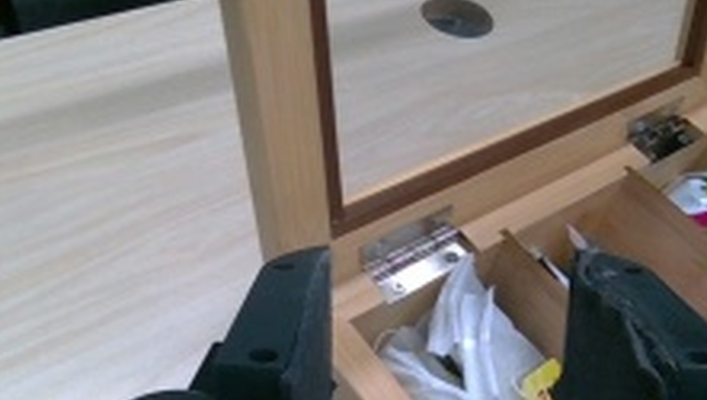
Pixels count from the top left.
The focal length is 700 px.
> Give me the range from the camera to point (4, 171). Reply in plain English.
The range from the camera to point (4, 171) is 32.9 centimeters.
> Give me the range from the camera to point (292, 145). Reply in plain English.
The range from the camera to point (292, 145) is 18.5 centimeters.
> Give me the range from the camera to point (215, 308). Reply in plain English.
The range from the camera to point (215, 308) is 29.0 centimeters.
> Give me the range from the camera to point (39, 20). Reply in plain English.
The range from the camera to point (39, 20) is 144.8 centimeters.
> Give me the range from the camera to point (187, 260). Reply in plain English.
The range from the camera to point (187, 260) is 30.6 centimeters.
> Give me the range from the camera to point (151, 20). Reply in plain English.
The range from the camera to point (151, 20) is 42.7 centimeters.
